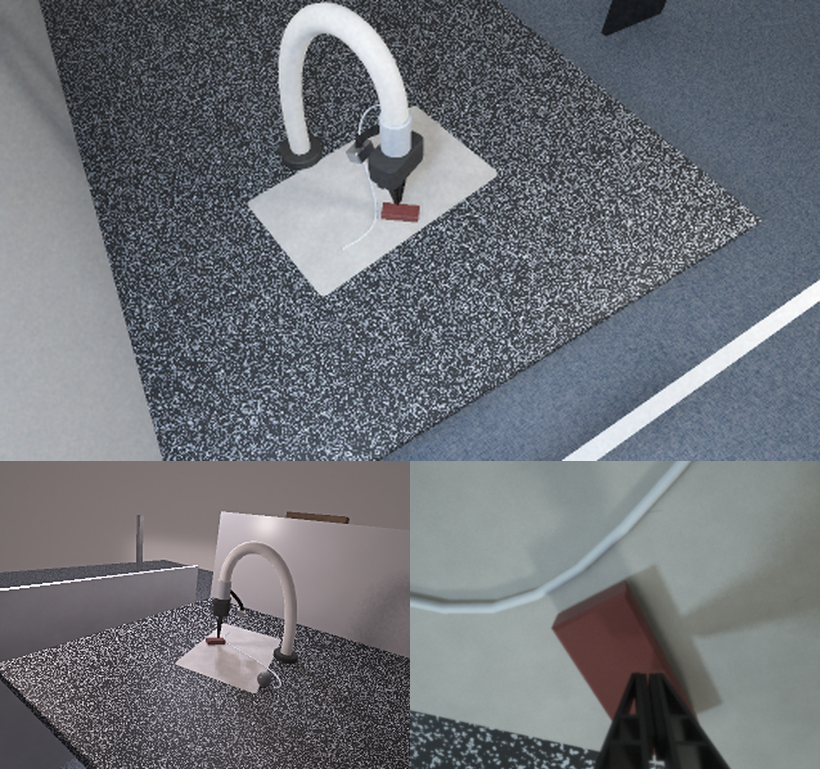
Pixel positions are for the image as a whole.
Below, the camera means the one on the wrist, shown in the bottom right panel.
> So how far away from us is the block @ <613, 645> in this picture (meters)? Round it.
0.12 m
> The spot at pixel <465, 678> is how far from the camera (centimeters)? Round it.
15 cm
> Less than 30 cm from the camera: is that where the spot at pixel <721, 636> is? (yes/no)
Yes
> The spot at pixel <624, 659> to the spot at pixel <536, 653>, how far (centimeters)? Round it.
4 cm
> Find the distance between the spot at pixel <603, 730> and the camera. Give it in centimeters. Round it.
16 cm
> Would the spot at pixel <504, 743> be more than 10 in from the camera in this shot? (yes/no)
No
